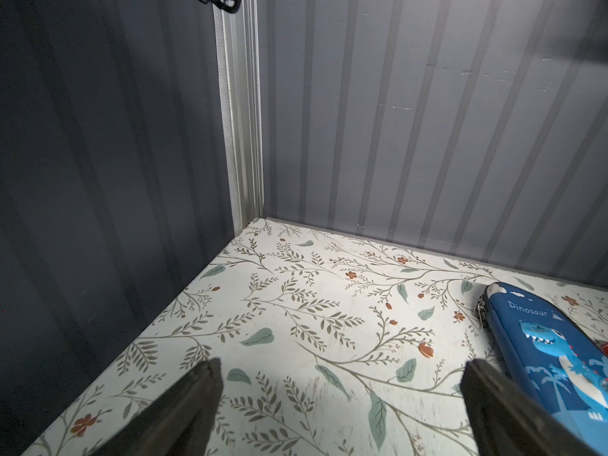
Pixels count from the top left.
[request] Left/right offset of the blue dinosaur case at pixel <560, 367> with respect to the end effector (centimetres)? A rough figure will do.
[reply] From here, 20 centimetres right.
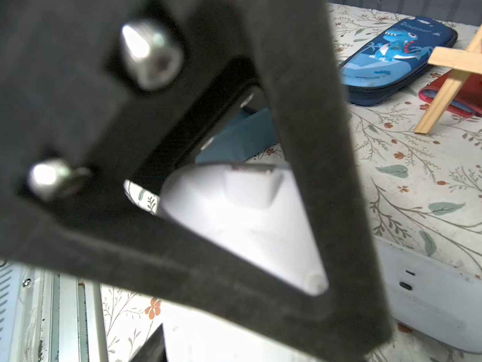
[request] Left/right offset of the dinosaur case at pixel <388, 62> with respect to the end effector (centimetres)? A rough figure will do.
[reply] From here, 20 centimetres right.
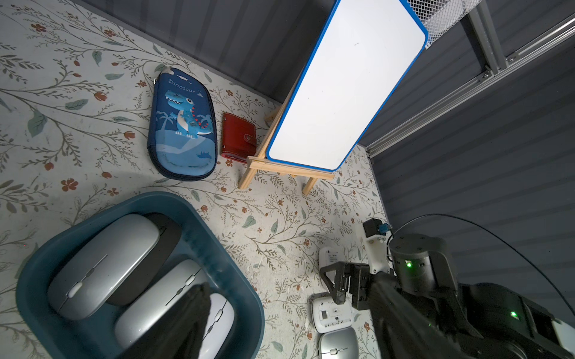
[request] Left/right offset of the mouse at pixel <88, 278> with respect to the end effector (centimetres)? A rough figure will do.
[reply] From here, 21 centimetres left.
